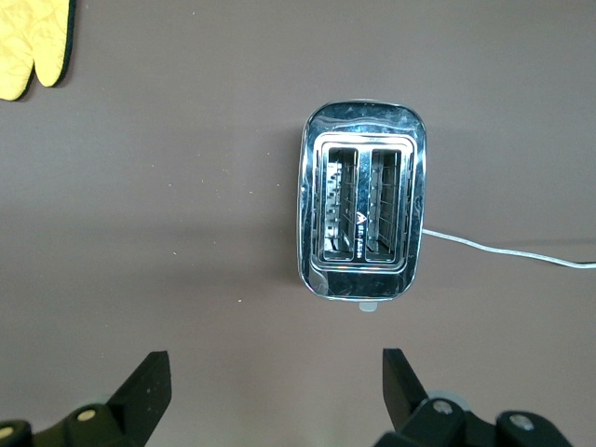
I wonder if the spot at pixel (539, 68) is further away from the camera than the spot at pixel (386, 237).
yes
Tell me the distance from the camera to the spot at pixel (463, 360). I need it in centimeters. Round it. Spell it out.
sixty-five centimetres
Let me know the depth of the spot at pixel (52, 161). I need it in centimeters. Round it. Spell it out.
sixty-two centimetres
